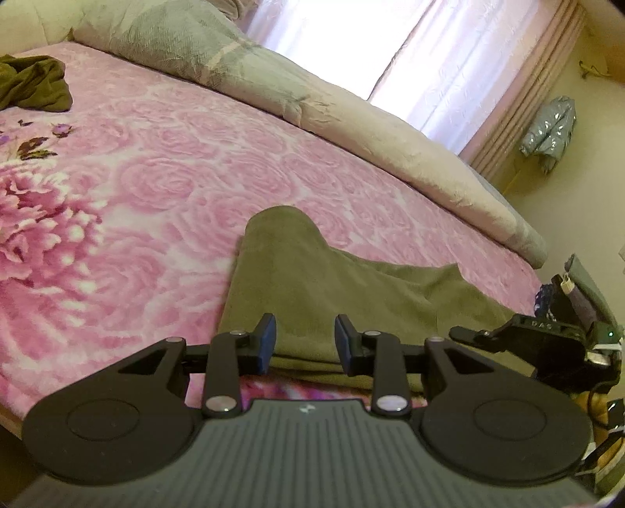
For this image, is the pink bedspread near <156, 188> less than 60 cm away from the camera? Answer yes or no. Yes.
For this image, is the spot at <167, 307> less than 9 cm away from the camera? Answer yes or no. No.
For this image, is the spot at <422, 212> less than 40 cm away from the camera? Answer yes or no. No.
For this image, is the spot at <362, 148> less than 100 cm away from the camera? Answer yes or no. Yes.
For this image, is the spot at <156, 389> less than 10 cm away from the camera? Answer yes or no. Yes.
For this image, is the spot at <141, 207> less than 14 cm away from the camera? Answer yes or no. No.
